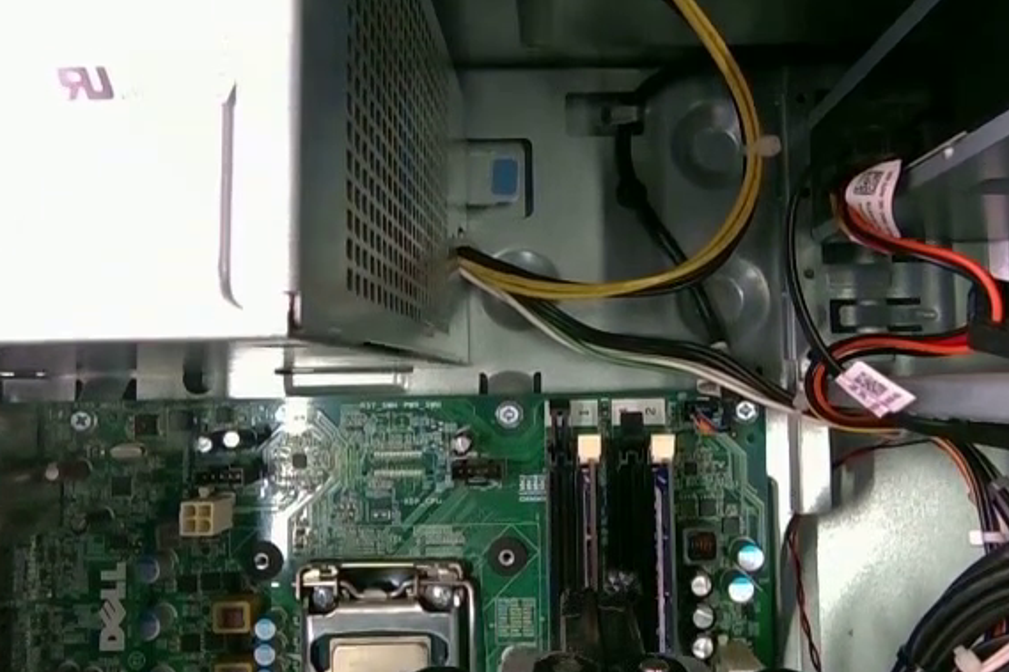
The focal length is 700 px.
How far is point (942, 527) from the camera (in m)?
0.233
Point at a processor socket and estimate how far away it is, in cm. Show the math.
Pixel: (383, 621)
Edge pixels: (304, 641), (473, 629)
Apparent span = √((473 - 304)² + (641 - 629)²) = 169 px
True span ≈ 5.1 cm
Depth = focal length · true span / apparent span = 700 · 5.1 / 169 = 21.1 cm
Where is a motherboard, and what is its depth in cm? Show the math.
Pixel: (245, 564)
Edge pixels: (9, 582), (768, 569)
Apparent span = √((768 - 9)² + (582 - 569)²) = 759 px
True span ≈ 23.4 cm
Depth = focal length · true span / apparent span = 700 · 23.4 / 759 = 21.6 cm
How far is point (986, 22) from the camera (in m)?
0.133
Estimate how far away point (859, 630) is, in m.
0.229
